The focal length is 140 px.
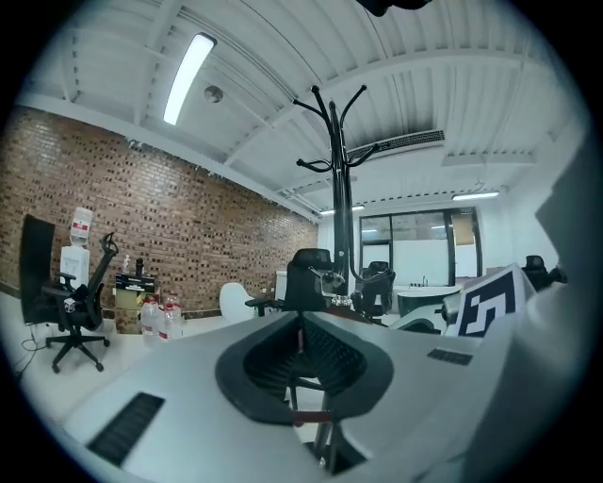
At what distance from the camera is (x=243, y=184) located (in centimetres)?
483.6

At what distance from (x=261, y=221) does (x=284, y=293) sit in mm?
3112

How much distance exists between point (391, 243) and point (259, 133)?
24.715 feet

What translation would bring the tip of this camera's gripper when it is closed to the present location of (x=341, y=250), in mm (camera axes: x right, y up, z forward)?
(164, -5, 481)

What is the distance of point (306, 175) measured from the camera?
5232 millimetres

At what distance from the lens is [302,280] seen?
2111mm

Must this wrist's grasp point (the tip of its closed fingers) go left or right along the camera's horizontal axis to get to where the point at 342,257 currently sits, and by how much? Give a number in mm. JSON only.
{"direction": "right", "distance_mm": 166}

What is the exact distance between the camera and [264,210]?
557.9 centimetres

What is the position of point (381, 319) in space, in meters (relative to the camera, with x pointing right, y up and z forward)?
(2.799, -2.888, 4.195)

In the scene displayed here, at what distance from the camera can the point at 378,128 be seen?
288.0 cm

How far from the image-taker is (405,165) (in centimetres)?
328.6

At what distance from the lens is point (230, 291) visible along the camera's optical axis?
3770 mm

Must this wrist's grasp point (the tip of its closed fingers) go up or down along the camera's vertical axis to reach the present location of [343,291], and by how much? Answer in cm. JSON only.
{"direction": "down", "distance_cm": 17.7}

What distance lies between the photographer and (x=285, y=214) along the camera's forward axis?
6.654 metres

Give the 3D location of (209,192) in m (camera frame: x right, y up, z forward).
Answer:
(-2.772, 1.334, 3.807)

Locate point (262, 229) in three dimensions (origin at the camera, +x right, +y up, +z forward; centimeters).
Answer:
(-150.9, 27.8, 546.4)

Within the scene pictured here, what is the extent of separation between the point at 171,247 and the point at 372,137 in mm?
6029

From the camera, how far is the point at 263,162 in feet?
15.238

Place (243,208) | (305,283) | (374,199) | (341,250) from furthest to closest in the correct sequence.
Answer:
(374,199) → (243,208) → (305,283) → (341,250)

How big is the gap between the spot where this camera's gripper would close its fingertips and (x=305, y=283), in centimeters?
207.1

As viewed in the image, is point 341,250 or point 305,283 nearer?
point 341,250

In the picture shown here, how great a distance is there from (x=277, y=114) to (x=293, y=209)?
462.1 cm

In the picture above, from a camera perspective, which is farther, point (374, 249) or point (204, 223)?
point (374, 249)

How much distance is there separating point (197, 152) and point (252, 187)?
2300 millimetres

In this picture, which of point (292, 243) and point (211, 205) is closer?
point (211, 205)

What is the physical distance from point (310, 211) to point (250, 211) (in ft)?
13.425

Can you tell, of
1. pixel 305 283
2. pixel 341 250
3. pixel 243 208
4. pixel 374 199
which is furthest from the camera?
pixel 374 199
